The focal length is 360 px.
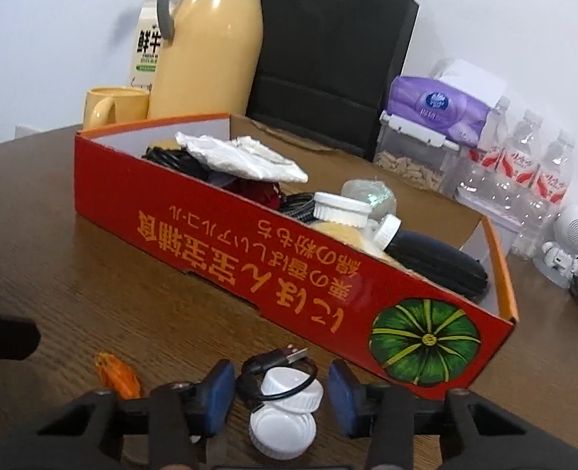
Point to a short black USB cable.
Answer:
[278, 362]

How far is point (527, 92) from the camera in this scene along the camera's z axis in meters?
0.469

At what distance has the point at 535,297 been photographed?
390 mm

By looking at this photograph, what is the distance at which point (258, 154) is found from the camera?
31.7 centimetres

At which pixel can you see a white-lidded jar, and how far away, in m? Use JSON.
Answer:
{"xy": [341, 209], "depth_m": 0.241}

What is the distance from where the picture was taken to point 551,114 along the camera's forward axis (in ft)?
1.512

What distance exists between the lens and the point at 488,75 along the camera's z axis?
0.447 meters

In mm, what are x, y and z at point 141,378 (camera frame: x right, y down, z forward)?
(-73, 69, 157)

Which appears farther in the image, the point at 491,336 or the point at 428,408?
the point at 491,336

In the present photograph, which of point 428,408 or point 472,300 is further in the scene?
point 472,300

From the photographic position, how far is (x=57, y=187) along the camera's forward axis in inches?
12.49

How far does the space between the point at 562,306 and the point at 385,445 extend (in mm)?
501

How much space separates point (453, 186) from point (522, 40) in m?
0.300

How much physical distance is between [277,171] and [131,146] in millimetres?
139

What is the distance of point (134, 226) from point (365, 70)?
38.8cm

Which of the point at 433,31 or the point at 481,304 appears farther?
the point at 433,31

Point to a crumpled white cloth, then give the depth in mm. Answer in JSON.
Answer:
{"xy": [241, 158], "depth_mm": 277}

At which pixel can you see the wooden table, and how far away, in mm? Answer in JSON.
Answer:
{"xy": [88, 282], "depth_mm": 208}

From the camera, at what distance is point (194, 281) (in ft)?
0.777

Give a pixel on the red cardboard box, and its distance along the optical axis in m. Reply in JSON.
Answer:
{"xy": [234, 243], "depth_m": 0.209}

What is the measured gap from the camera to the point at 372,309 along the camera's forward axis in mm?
185

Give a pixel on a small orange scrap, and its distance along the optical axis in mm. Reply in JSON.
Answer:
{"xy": [118, 374], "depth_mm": 142}

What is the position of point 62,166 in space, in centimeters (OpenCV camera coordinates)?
(-26.6, -8.9, 36.5)
